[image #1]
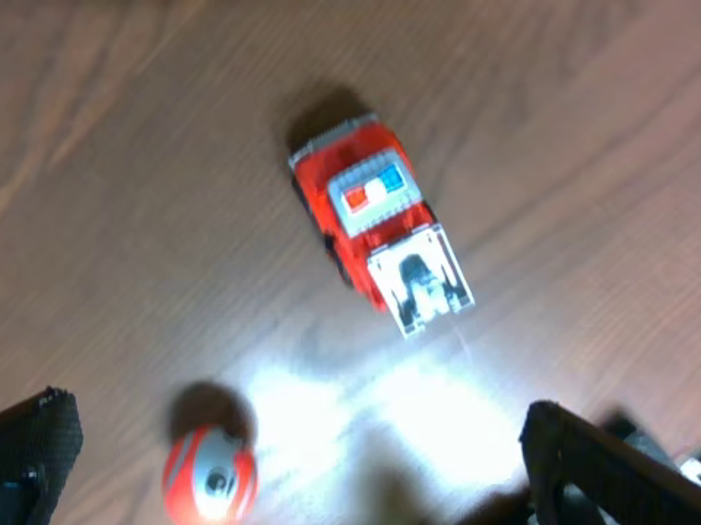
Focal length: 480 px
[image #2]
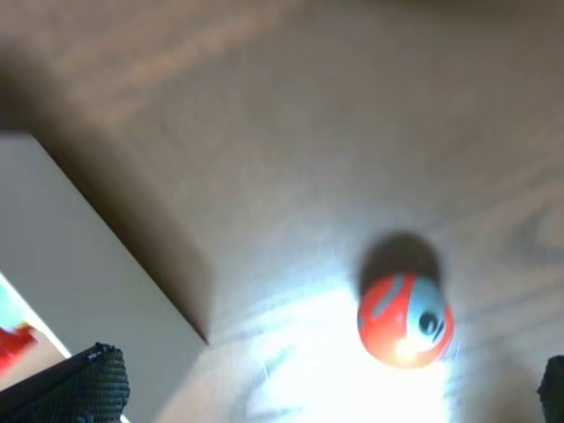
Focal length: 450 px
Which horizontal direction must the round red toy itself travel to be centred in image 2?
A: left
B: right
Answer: A
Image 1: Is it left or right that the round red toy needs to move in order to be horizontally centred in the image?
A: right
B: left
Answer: A
